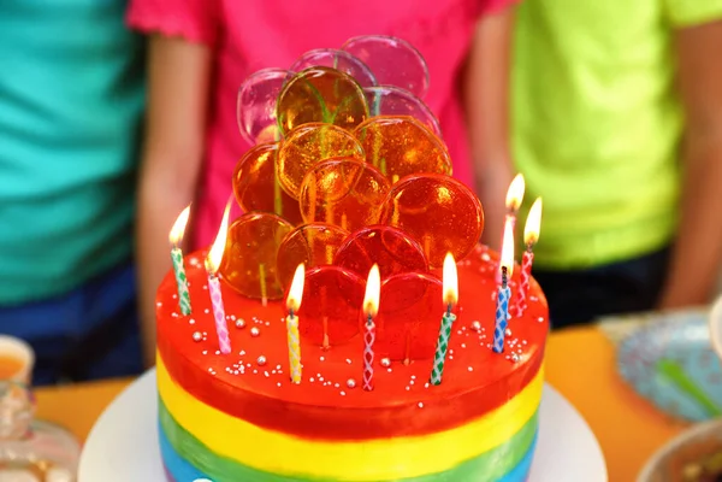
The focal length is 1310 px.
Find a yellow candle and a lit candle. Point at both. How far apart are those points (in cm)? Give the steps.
Yellow candle: pixel (295, 323), depth ≈ 63.6 cm
Lit candle: pixel (215, 283), depth ≈ 66.0 cm
Offset in the image plane ≈ 4.5 cm
Depth offset = 66.0 - 63.6 = 2.4 cm
Distance = sqrt(offset in the image plane^2 + depth offset^2) = sqrt(4.5^2 + 2.4^2) = 5.1 cm
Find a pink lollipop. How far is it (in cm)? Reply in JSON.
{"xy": [380, 252], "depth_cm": 66.9}
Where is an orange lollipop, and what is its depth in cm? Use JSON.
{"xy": [436, 215], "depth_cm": 67.7}
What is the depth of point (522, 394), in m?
0.685
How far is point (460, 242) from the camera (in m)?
0.685
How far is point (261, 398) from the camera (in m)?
0.643
